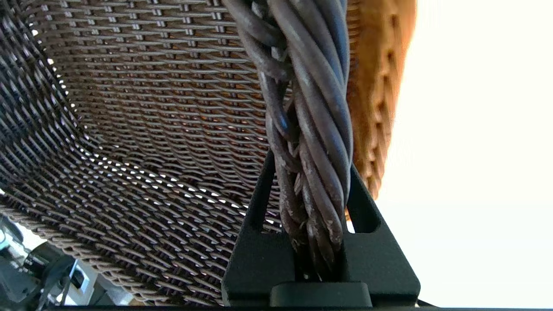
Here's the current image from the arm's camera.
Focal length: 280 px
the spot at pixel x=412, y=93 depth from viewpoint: 260 millimeters
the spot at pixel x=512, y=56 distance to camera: 216 millimeters
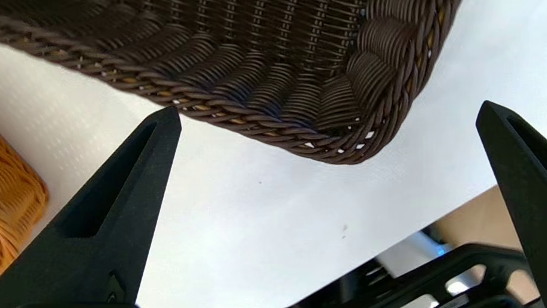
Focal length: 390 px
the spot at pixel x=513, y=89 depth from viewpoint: 286 millimeters
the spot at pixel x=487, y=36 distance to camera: 280 millimeters
